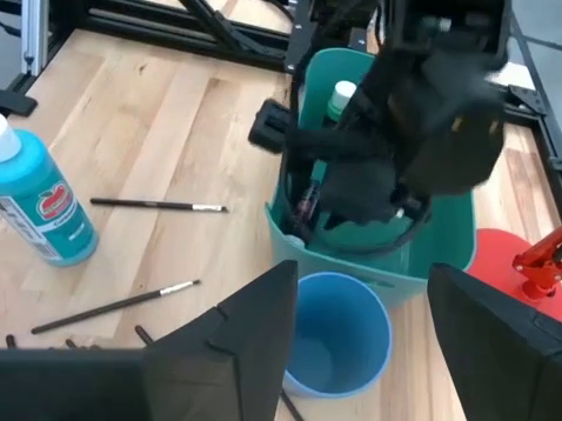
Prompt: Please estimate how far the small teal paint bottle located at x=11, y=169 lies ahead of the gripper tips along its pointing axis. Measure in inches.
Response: 6.1

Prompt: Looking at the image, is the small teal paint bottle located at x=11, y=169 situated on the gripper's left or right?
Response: left

